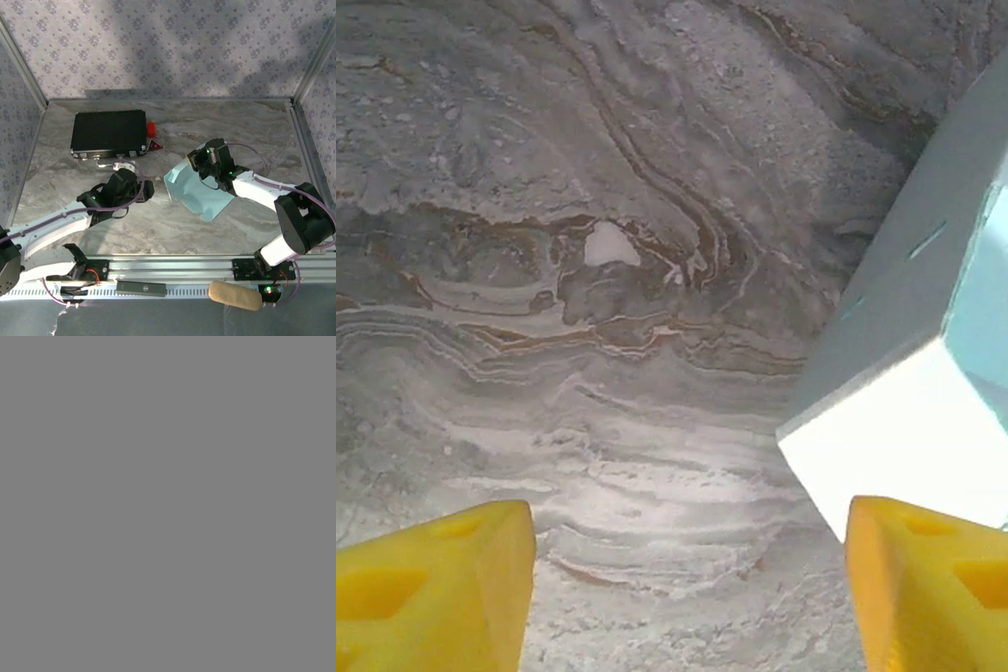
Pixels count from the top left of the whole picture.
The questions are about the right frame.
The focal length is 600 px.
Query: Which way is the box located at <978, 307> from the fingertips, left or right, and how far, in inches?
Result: right by 2.6 inches
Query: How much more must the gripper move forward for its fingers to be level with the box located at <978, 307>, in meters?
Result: 0.056 meters
